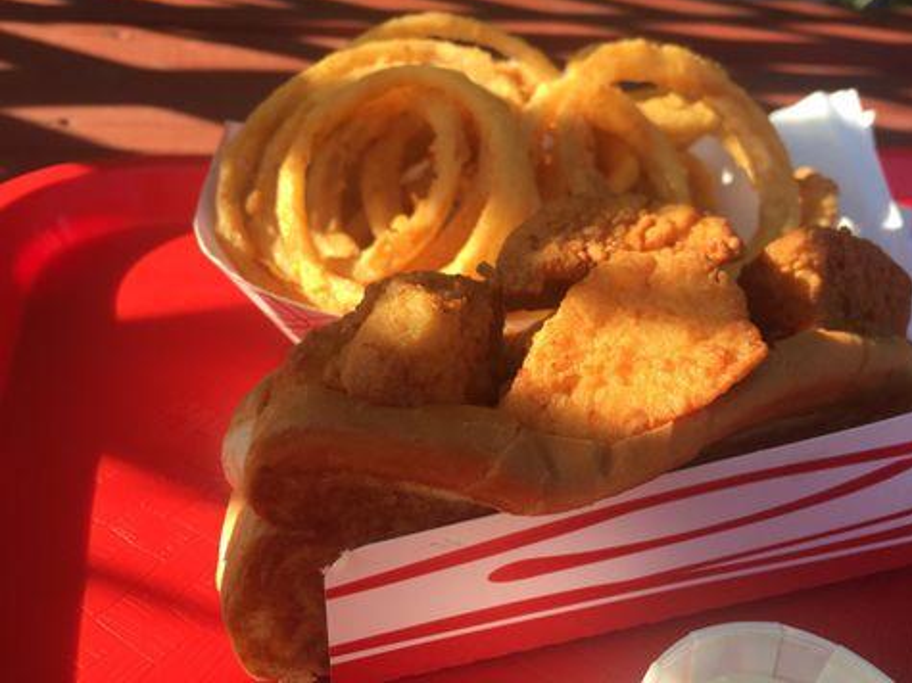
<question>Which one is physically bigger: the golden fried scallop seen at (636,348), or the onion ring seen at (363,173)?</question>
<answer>When sizing up the golden fried scallop seen at (636,348) and the onion ring seen at (363,173), the larger one is the onion ring.</answer>
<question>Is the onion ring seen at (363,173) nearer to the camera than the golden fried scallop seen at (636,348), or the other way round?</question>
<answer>The nearer to the camera, of the golden fried scallop seen at (636,348) and the onion ring seen at (363,173), is the golden fried scallop.</answer>
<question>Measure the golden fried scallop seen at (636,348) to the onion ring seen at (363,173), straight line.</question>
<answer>A straight line from the golden fried scallop seen at (636,348) to the onion ring seen at (363,173) would be 15.5 cm long.</answer>
